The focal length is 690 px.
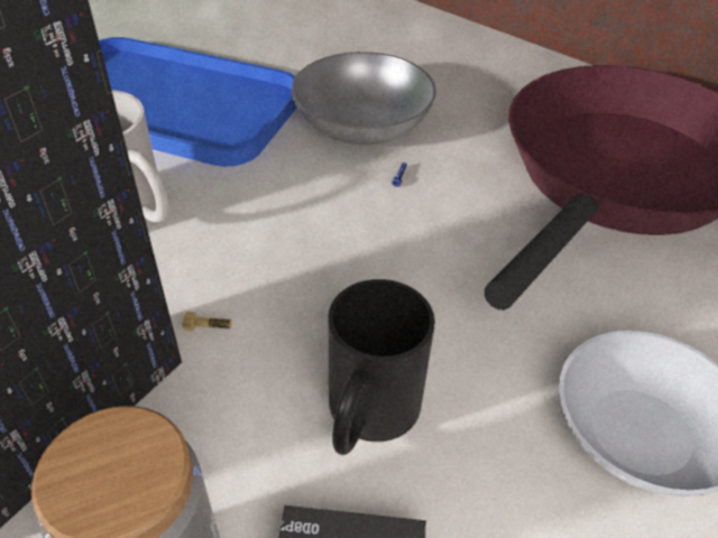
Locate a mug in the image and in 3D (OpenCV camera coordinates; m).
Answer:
(383, 380), at (0.014, 0.067, 0.414)

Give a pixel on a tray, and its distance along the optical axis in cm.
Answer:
(201, 100), 74.9 cm

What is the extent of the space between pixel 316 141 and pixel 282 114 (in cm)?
4.8

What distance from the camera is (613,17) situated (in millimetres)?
778

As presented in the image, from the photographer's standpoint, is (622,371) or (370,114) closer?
(622,371)

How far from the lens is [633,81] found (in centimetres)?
73.5

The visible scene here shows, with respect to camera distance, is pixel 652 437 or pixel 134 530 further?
pixel 652 437

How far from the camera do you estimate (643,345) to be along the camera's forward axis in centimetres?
49.5

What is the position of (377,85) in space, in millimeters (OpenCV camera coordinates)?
(20, -200, 753)

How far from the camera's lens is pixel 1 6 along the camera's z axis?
0.276 meters

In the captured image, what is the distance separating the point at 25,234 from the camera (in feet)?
1.100

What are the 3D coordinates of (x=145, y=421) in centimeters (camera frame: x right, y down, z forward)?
(-9.7, 7.0, 31.0)

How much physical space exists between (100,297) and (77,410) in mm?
81

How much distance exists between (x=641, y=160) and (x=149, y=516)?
1.915 ft

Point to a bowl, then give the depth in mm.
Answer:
(659, 414), 482 mm

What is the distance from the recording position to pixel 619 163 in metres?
0.684

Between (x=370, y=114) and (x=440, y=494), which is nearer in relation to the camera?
(x=440, y=494)

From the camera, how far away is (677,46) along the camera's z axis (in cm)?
75.1

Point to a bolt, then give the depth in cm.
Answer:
(203, 322), 51.9 cm

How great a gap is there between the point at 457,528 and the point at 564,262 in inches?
10.21

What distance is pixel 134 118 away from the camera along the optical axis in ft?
1.923
